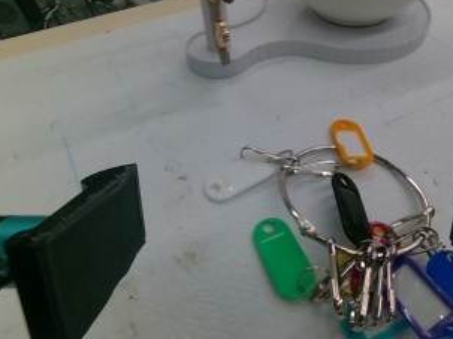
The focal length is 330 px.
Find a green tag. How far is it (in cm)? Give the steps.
Pixel: (284, 262)
Opposite edges: (264, 219), (303, 297)
Apparent size = √((303 - 264)² + (297 - 219)²) = 87 px
True size ≈ 4.8 cm
Depth = focal length × true size / apparent size = 330 × 4.8 / 87 = 18.2 cm
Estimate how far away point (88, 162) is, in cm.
22.2
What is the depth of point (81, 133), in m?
0.239
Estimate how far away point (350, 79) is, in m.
0.277
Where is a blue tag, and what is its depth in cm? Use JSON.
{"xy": [450, 269], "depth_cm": 16.0}
